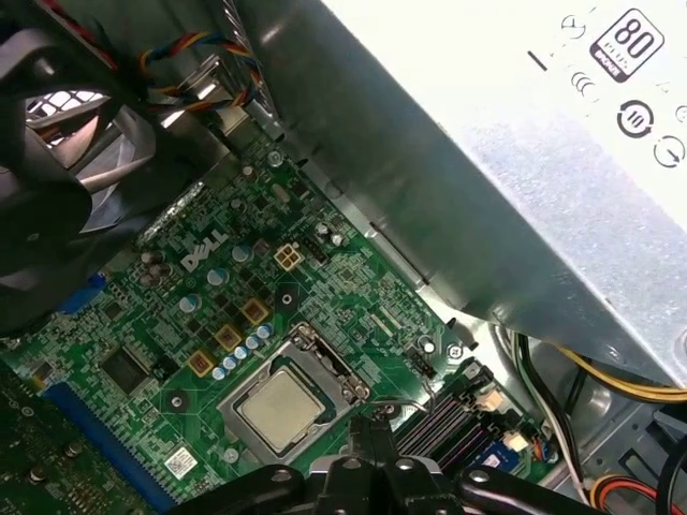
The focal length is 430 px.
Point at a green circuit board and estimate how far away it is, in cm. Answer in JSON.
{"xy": [251, 225], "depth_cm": 21.7}
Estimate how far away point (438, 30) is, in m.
0.074
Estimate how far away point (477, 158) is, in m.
0.074
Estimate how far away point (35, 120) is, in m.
0.130
